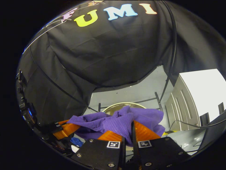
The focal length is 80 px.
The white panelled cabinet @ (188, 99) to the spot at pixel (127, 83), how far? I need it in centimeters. Around 86.4 cm
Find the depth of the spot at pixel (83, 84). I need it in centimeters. Around 112.7 cm
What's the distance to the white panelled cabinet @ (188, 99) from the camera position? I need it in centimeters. Around 22.7 cm
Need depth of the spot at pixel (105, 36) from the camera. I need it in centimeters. Around 69.2 cm
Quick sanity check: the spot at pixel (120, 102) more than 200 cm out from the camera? Nope
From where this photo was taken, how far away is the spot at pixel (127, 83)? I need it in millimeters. Around 1070 mm
